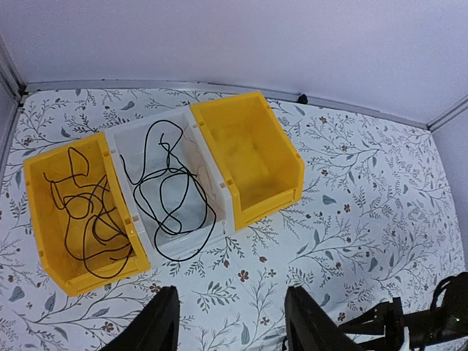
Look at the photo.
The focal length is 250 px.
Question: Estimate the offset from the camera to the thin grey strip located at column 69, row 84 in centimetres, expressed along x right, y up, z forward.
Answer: -31.8, 17.2, 39.7

